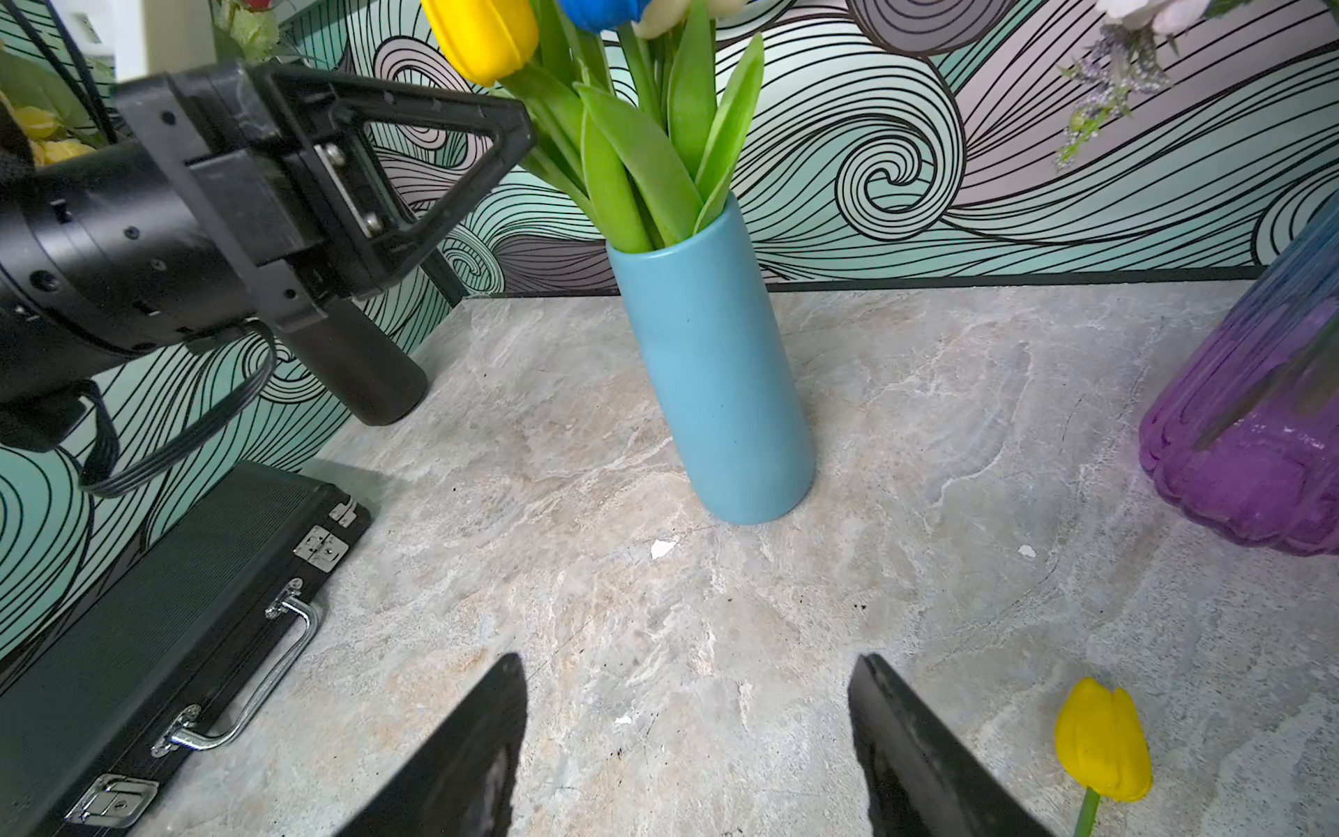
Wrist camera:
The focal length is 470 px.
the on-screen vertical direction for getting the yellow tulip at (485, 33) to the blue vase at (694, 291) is down
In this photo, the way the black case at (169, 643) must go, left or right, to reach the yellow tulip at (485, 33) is right.
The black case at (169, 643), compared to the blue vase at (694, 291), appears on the left side in the image.
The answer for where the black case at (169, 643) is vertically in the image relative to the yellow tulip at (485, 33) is down.
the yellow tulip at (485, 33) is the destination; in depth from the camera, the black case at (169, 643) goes closer
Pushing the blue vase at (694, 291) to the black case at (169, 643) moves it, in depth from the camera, farther
